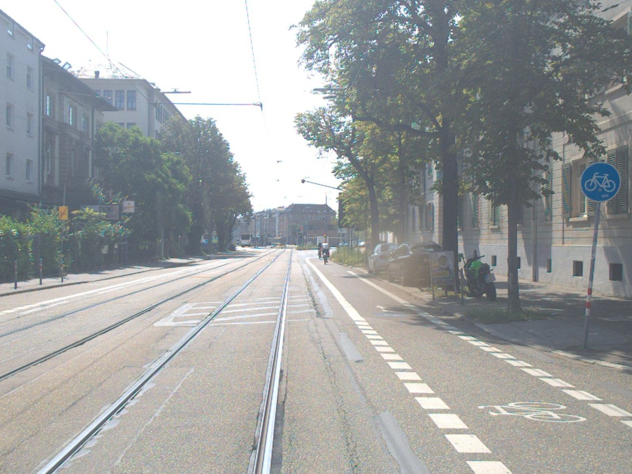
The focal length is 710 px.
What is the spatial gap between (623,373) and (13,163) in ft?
135

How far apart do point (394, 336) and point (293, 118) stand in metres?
27.0

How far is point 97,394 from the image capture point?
23.6ft

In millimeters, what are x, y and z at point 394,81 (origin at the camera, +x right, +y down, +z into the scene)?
(2040, -3862, 18496)

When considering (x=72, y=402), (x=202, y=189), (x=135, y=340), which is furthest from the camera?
(x=202, y=189)

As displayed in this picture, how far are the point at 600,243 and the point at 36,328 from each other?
1526 centimetres

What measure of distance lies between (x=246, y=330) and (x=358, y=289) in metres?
11.4

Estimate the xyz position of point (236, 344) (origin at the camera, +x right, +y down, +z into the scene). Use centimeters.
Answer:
(-121, 157, 1085)

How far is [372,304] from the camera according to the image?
1836cm

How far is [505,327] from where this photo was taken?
1384 centimetres

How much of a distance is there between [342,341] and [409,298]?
9742mm

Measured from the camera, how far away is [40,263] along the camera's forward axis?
85.6ft

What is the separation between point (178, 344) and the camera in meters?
10.9

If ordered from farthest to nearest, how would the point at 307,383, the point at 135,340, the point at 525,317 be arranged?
the point at 525,317 → the point at 135,340 → the point at 307,383

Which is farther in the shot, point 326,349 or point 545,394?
point 326,349

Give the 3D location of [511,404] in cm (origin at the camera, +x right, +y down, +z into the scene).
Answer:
(188, 154, 683)

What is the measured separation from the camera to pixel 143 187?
52.1 metres

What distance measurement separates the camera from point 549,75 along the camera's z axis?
14481 millimetres

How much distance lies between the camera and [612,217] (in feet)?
63.8

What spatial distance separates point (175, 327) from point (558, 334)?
6.86 meters

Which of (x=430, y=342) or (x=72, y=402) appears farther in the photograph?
(x=430, y=342)

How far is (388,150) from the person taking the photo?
30.4m

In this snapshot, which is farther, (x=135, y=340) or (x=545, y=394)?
(x=135, y=340)
